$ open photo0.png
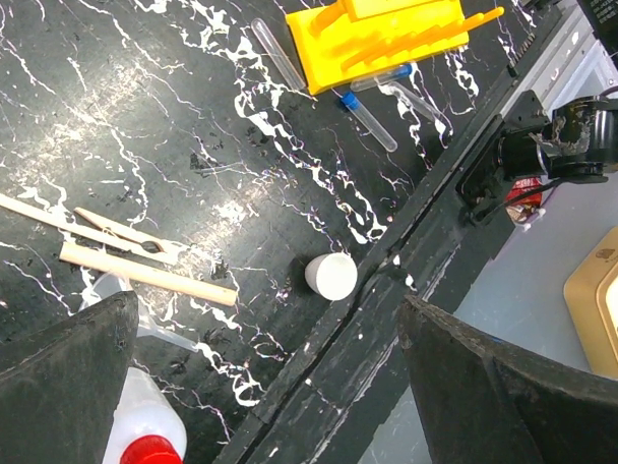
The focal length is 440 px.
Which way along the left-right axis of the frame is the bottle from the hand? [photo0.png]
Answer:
Left.
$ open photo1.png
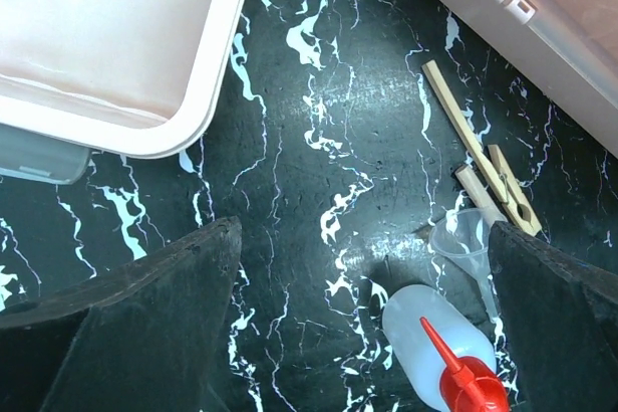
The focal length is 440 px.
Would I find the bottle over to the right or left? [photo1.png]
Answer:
Right.
